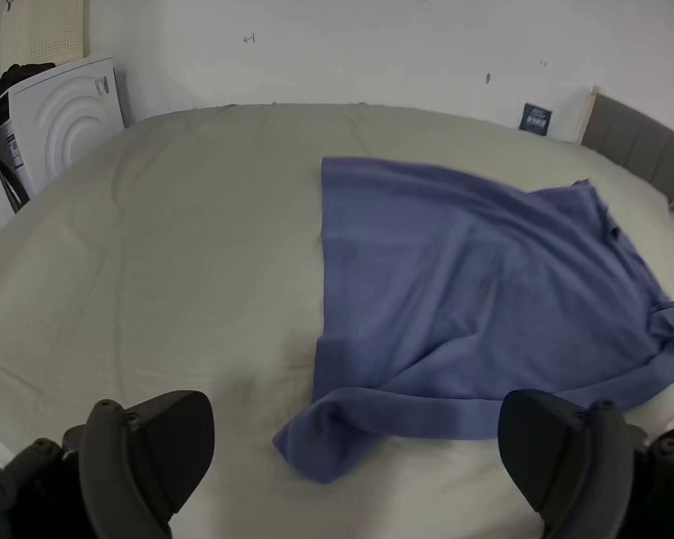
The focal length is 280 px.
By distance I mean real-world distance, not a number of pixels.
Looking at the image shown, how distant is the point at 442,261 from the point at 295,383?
0.637 feet

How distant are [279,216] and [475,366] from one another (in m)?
0.272

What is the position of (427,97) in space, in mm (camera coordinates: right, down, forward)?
(362, -712, 945)

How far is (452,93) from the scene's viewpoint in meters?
0.927

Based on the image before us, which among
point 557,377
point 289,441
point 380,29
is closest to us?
point 289,441

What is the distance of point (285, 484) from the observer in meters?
0.148

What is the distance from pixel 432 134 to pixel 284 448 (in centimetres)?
72.2

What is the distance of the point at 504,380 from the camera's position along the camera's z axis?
0.195 meters

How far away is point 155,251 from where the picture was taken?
0.286 metres

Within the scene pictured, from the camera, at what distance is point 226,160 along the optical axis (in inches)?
18.06

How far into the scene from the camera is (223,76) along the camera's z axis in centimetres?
88.4

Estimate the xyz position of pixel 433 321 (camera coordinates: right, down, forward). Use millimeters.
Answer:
(86, 48, 235)

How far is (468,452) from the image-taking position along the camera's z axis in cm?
15.8

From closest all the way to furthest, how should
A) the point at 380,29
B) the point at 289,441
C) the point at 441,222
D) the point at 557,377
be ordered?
1. the point at 289,441
2. the point at 557,377
3. the point at 441,222
4. the point at 380,29

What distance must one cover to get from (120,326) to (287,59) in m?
1.075

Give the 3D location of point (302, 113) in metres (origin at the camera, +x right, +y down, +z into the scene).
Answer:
(-0.111, -0.467, 0.738)

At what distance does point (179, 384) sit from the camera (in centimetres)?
18.6

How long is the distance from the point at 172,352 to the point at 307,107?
2.857 feet

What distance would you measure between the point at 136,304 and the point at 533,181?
2.308 ft

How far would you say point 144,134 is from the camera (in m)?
0.660

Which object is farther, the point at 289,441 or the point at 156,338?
the point at 156,338

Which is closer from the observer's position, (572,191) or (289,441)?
(289,441)
